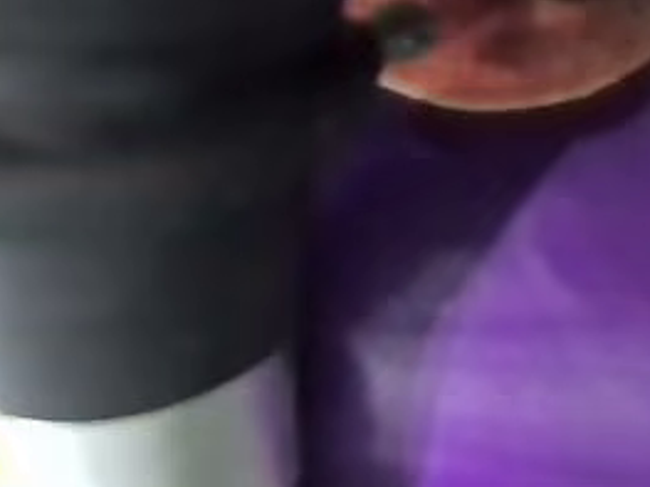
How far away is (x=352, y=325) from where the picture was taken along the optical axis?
0.080 m

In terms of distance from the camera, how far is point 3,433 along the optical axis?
0.076m

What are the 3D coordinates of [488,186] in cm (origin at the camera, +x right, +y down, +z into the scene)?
(1.7, -0.6, 7.7)

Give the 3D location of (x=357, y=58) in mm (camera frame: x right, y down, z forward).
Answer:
(3, -16, 64)

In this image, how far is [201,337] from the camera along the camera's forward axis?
6.8 cm

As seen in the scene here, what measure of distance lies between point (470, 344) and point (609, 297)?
15 mm

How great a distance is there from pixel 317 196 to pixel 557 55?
0.031 metres

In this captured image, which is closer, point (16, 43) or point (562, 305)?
point (16, 43)

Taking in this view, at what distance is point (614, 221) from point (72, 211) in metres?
0.049

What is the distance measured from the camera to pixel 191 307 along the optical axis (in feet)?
0.214

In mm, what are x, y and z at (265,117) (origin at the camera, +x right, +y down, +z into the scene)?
(-4, -10, 58)

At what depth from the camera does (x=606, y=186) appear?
7.3cm

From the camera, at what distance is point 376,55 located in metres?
0.068

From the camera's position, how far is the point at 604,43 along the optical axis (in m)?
0.081

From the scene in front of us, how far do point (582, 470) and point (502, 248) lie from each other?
2.4cm

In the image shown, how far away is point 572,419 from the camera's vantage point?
0.235 ft

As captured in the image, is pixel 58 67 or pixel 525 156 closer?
pixel 58 67

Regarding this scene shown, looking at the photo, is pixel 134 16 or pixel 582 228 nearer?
pixel 134 16

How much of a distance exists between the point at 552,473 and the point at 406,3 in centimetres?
5.9

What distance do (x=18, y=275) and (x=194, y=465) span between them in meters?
0.024

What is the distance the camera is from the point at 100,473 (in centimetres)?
7.3
